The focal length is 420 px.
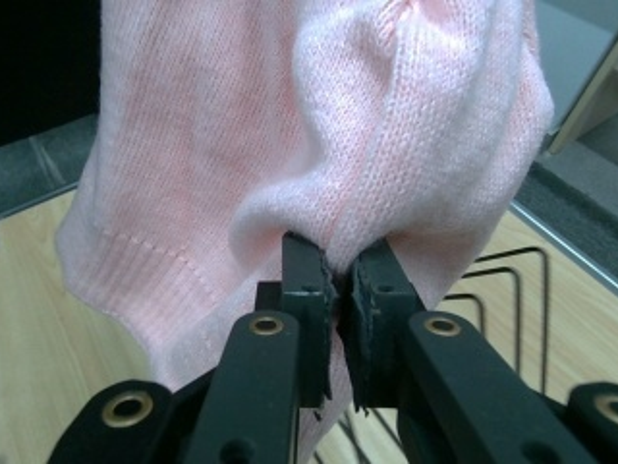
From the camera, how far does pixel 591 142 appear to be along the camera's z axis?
1.472m

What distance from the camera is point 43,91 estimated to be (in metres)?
1.190

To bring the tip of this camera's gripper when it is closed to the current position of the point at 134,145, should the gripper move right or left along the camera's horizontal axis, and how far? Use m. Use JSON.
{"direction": "left", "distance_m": 0.068}

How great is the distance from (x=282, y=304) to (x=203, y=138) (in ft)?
0.289

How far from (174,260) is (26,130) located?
1.359m

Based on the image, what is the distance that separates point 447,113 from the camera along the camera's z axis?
8.5cm

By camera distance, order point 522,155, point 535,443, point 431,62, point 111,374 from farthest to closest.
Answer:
point 111,374
point 522,155
point 431,62
point 535,443

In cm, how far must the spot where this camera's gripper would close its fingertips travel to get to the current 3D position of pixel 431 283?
3.9

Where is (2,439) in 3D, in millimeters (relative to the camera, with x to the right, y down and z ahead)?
(-256, 174, 339)

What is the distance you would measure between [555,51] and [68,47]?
4.643ft

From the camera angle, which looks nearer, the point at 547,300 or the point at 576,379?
the point at 576,379

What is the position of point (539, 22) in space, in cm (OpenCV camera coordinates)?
(68.2, -62.1, 125.7)

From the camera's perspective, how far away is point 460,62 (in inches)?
3.24

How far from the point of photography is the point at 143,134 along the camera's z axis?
146mm

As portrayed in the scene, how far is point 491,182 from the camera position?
3.99 inches

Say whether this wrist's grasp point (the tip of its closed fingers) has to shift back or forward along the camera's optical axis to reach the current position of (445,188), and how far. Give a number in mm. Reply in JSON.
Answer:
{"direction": "back", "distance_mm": 17}

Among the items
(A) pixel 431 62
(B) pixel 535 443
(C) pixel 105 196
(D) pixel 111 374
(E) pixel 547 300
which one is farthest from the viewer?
(E) pixel 547 300

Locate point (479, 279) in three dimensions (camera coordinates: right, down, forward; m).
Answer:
(0.179, 0.050, 0.446)

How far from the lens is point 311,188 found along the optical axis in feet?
0.302

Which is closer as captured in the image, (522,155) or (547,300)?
(522,155)

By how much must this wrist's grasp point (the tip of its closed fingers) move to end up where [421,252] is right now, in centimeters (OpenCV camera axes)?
(2.6, -0.1, 0.5)

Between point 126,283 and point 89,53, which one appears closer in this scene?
point 126,283

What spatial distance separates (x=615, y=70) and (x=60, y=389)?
4.934ft

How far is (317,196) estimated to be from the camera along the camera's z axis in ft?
0.299

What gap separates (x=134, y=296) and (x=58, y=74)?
1300 millimetres

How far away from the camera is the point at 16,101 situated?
45.50 inches

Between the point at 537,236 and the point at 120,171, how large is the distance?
465mm
